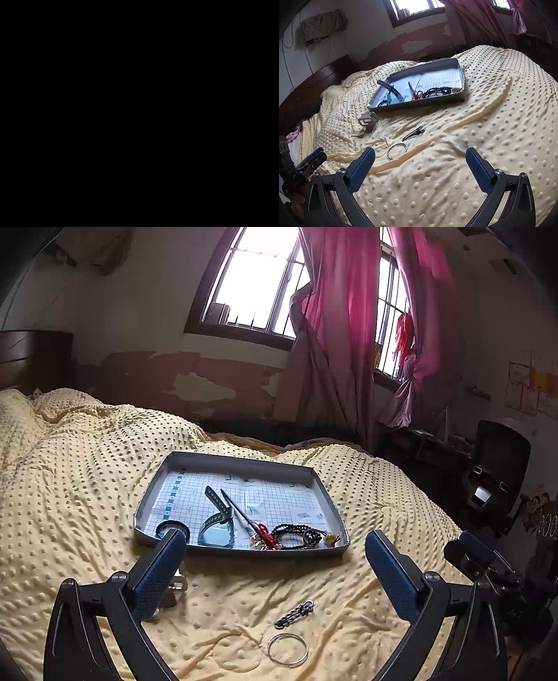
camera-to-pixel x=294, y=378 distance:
1139 millimetres
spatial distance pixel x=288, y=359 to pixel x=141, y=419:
889 millimetres
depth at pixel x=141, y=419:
540 millimetres
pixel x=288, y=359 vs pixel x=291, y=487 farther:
pixel x=288, y=359
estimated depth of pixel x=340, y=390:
1157 millimetres
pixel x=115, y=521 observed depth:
263 millimetres
